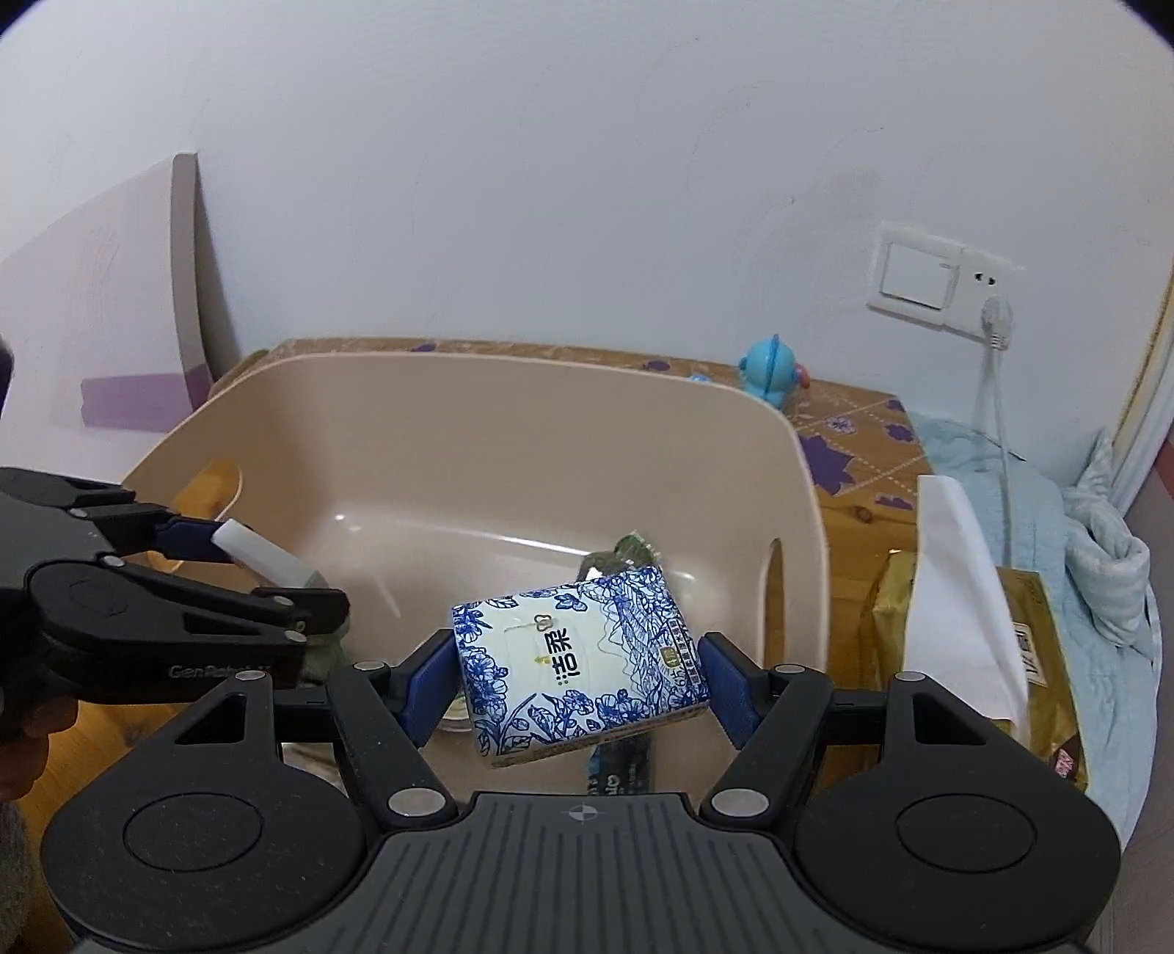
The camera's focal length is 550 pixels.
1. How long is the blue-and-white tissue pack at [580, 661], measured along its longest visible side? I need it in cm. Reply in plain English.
Probably 5.7 centimeters.
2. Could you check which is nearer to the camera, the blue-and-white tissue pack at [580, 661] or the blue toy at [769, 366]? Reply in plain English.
Looks like the blue-and-white tissue pack.
